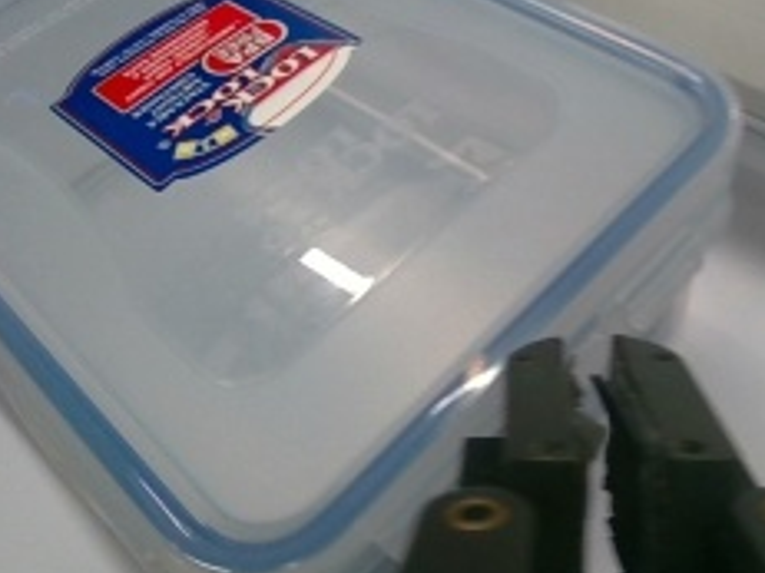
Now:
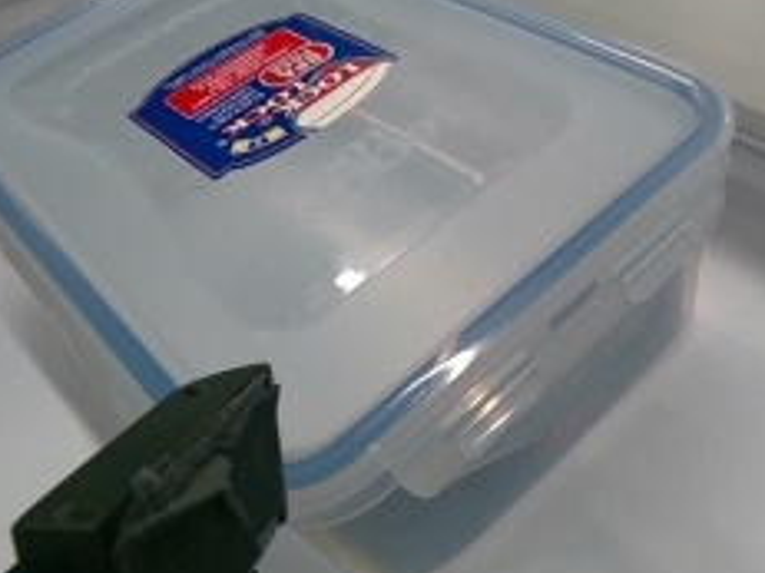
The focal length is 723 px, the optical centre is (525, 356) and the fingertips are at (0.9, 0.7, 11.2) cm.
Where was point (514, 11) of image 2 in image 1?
out of view
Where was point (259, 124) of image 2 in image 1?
[206, 121]
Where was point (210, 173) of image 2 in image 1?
[152, 183]
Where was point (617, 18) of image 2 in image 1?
out of view
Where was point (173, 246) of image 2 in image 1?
[114, 274]
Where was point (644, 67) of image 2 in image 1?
[641, 56]
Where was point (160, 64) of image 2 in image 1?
[85, 43]
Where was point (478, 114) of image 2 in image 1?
[457, 109]
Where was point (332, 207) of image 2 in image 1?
[297, 223]
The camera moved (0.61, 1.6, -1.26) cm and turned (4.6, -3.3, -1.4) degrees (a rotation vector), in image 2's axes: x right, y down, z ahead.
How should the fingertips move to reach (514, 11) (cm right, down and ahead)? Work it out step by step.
In image 1: out of view, so can't triangulate
Depth ≈ 17.4 cm
Right of the camera = (x − centre x) × depth / focal length = (514 − 525) × 17.4 / 723 = -0.3 cm
Down from the camera = (y − centre y) × depth / focal length = (11 − 356) × 17.4 / 723 = -8.3 cm
From the fingertips = (right, down, depth) − fingertips = (-0.3, -8.3, 17.4) − (0.9, 0.7, 11.2) = (-1.2, -9.0, 6.2) cm
Between the fingers? no
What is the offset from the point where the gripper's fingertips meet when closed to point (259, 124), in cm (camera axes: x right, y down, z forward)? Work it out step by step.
In image 1: (206, 121)
Lens distortion: small
With the camera's turn undone = (206, 121) rotated by (-4.6, 3.3, 1.4) degrees = (266, 181)
Parallax in y = 181 − 124 = 57 px
Pixels from centre = 181 − 356 = -175 px
Depth = (focal length × move down − pixels from centre × move ahead) / parallax = (723 × 1.6 − (-175) × (-1.26)) / 57 = (1156.8 − 220.5) / 57 = 936.3 / 57 = 16.4 cm
Right of the camera = (x − centre x) × depth / focal length = (259 − 525) × 16.4 / 723 = -6.0 cm
Down from the camera = (y − centre y) × depth / focal length = (124 − 356) × 16.4 / 723 = -5.3 cm
From the fingertips = (right, down, depth) − fingertips = (-6.0, -5.3, 16.4) − (0.9, 0.7, 11.2) = (-6.9, -6.0, 5.2) cm
Between the fingers? no
